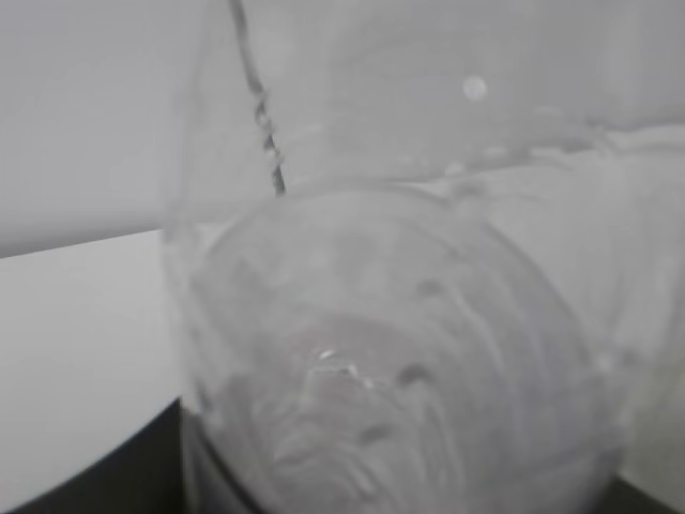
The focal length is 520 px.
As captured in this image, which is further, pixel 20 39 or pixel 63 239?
pixel 63 239

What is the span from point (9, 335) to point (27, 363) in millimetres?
36

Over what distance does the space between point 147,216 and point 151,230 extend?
0.014 m

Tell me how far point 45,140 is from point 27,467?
232 millimetres

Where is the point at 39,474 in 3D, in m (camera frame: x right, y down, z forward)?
(-0.151, 0.117, 0.265)

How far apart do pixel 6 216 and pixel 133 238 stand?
10.4 cm

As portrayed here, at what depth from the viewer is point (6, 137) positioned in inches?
15.21

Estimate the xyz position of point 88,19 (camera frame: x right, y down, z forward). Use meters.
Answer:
(-0.164, -0.142, 0.344)

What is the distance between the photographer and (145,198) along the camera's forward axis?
1.407ft

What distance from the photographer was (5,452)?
27.8 centimetres

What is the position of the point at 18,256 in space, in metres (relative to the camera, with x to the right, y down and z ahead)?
(-0.256, 0.013, 0.420)

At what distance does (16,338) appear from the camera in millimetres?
344

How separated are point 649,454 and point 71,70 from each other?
40.4 centimetres

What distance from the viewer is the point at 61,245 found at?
0.448 m

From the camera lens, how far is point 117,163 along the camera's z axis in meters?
0.408

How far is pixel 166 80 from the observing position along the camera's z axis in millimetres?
372

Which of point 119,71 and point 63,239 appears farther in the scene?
point 63,239

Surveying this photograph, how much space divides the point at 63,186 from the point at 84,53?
0.112 metres

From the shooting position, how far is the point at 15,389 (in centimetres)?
31.1

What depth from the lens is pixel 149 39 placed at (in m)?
0.353
